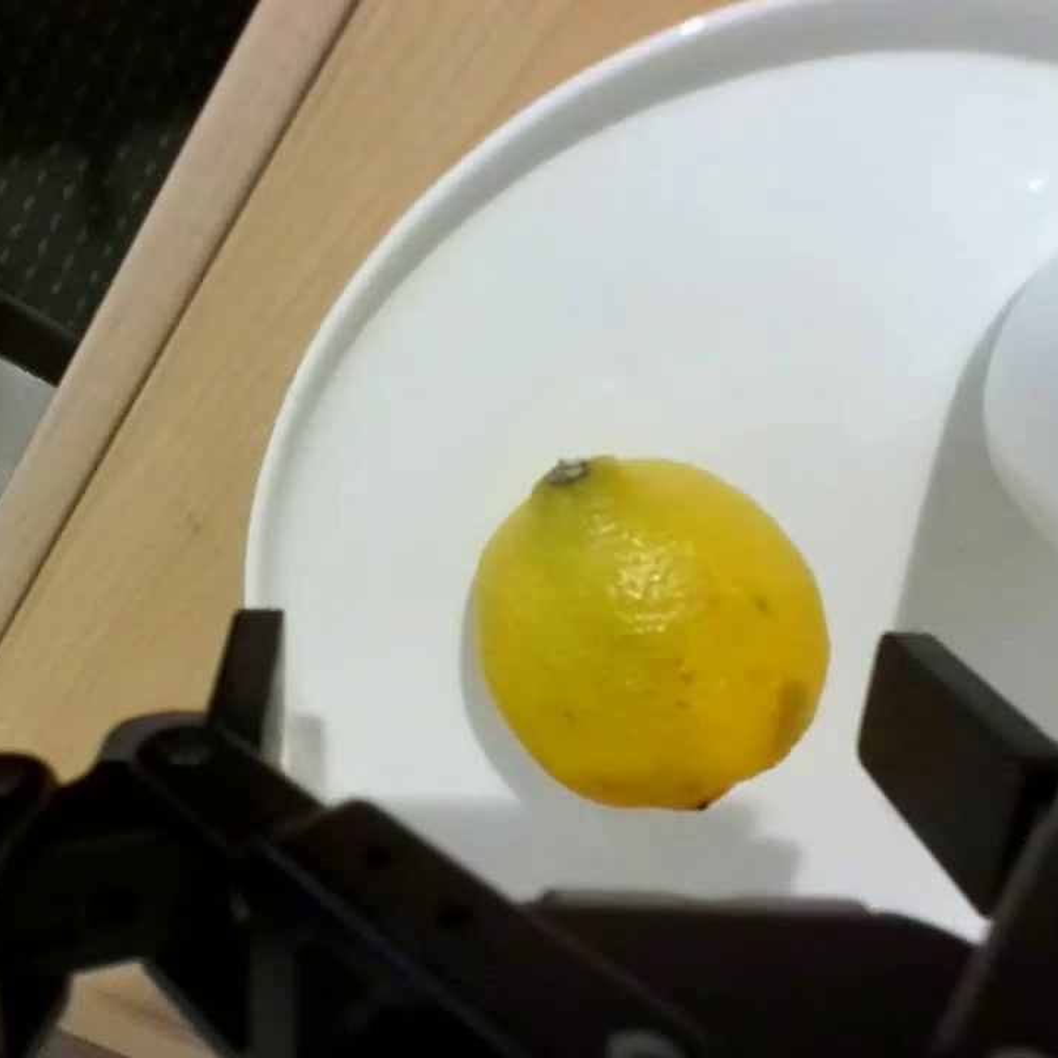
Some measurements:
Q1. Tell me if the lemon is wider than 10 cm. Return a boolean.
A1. false

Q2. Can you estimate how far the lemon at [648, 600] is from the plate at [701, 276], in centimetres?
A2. around 7.5 cm

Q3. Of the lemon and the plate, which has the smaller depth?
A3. the lemon

